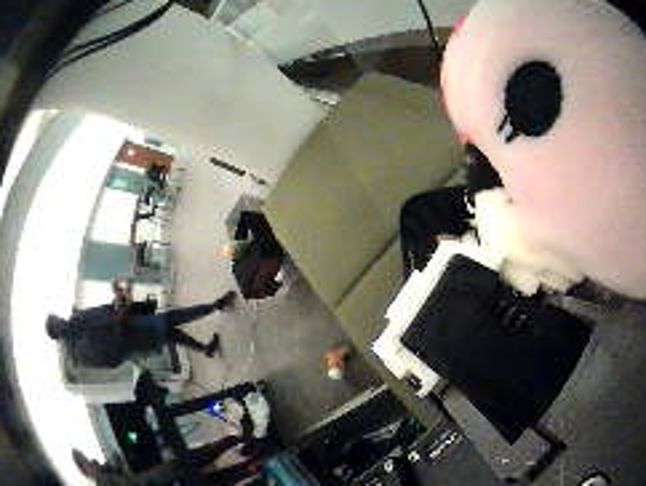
I need to know which of the surface at column 294, row 273 and the surface at column 356, row 409 is farther from the camera.

the surface at column 294, row 273

Which one's nearer, the surface at column 300, row 423 or the surface at column 353, row 142?

the surface at column 353, row 142

Distance of the surface at column 257, row 225 from the lens, in m? Round it.

roughly 1.21 meters

What's the depth of the surface at column 359, row 212 in this frame, in m? Round it.

roughly 0.58 meters

Can you tell how far the surface at column 292, row 417 is from the camera, in m? Round it.

roughly 1.15 meters

